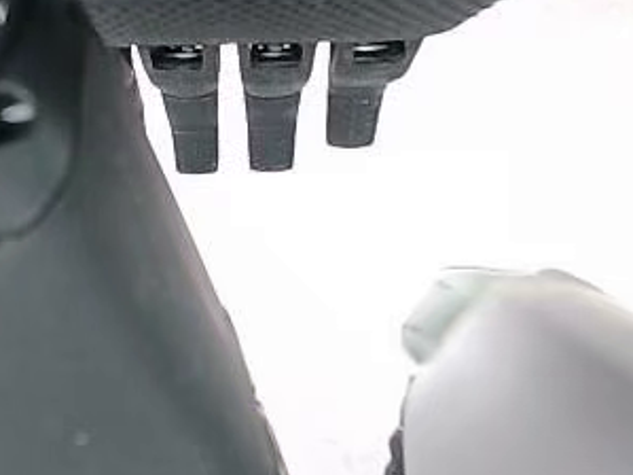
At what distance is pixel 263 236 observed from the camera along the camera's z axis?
530 mm

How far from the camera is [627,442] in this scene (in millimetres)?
179

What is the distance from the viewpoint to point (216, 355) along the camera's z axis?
76 millimetres

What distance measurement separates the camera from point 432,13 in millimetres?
78

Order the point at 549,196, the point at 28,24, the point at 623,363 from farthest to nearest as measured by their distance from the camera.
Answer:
the point at 549,196
the point at 623,363
the point at 28,24

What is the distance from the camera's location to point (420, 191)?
19.65 inches

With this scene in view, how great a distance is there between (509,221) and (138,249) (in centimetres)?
44.7

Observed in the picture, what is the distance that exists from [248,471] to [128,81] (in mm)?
50

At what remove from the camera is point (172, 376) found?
0.068m

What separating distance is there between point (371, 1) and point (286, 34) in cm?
1.3

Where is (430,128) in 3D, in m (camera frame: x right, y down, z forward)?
(0.082, -0.082, 0.498)

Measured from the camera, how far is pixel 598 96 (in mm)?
473

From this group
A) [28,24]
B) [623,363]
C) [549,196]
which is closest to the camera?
[28,24]

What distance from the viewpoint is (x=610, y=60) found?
471 millimetres

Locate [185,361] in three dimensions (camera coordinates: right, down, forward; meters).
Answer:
(-0.015, 0.014, 0.070)

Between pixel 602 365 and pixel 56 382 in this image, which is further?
pixel 602 365

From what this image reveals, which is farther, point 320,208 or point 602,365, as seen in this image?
point 320,208

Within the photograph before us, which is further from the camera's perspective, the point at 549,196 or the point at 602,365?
the point at 549,196

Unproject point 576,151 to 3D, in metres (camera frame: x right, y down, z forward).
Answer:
(0.173, -0.059, 0.475)

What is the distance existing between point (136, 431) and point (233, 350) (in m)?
0.018

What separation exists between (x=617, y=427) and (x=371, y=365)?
12.94 inches

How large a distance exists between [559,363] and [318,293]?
322 millimetres

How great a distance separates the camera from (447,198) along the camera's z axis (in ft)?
1.622
